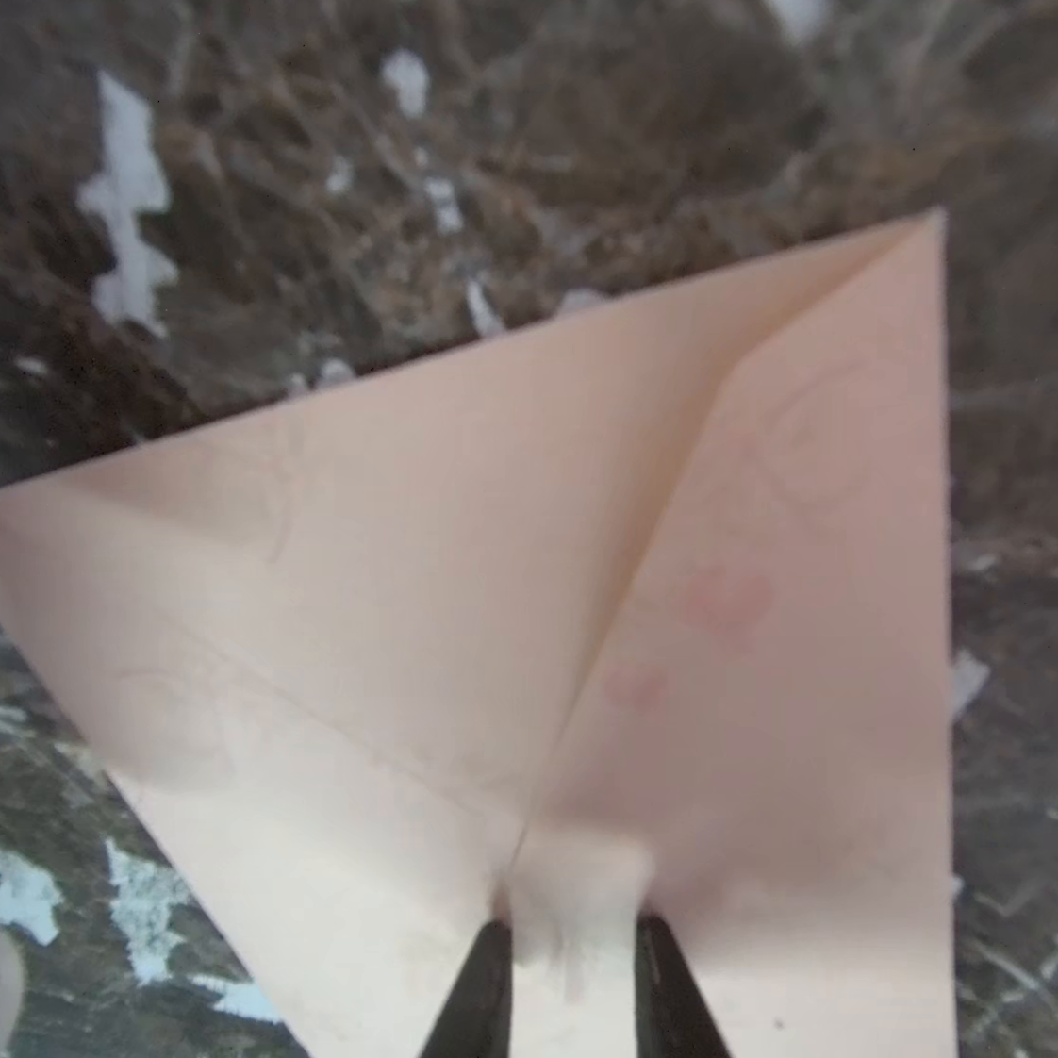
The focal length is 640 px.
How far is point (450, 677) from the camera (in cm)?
7.7
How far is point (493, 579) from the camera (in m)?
0.07
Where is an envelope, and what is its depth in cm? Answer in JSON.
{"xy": [484, 635], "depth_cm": 7.4}
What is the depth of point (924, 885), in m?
0.08
